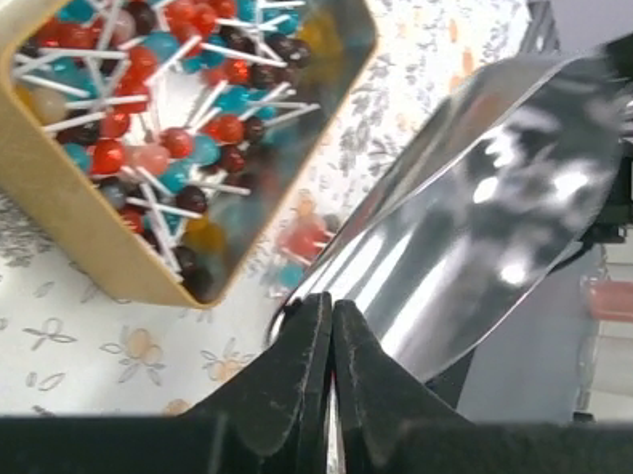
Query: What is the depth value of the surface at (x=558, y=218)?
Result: 6.7 inches
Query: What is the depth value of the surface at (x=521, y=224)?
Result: 6.6 inches
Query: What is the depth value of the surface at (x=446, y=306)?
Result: 6.5 inches
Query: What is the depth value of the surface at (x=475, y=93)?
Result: 6.0 inches
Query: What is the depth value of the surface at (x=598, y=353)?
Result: 37.3 inches
